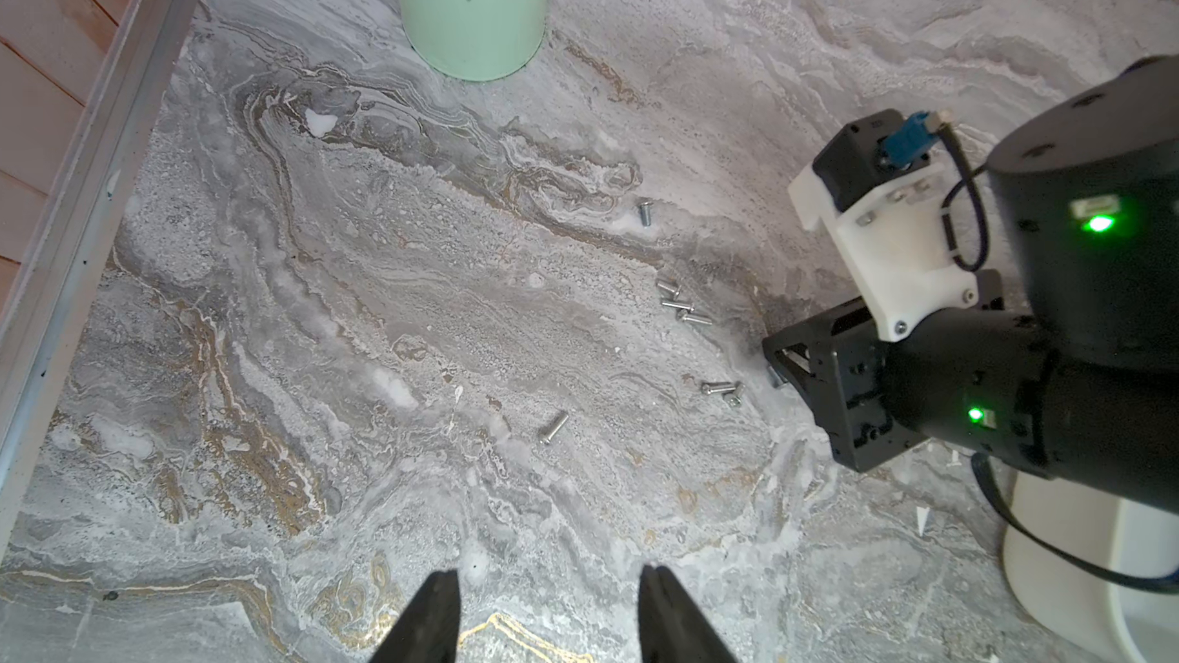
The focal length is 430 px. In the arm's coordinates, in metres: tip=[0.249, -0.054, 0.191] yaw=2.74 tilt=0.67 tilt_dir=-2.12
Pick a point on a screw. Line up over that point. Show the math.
Screw: at (548, 432)
Going straight down, the gripper lands at: (515, 482)
Offset right in the image ≈ 0.021 m
Offset up in the image ≈ 0.028 m
Image right, in the arm's axes = (cos(yaw), sin(yaw)) = (cos(2.74), sin(2.74)) = (-0.920, 0.391)
Image up, in the arm's axes = (-sin(yaw), cos(yaw)) = (-0.391, -0.920)
Move = offset right · image right + offset up · image up = 0.021 · (-0.920, 0.391) + 0.028 · (-0.391, -0.920) = (-0.030, -0.018) m
Goal = tip + move = (0.249, -0.054) + (-0.030, -0.018) = (0.219, -0.072) m
Distance to move = √((-0.030)² + (-0.018)²) = 0.035 m
Lined up already (within 0.02 m)? 0.035 ≥ 0.02, so no
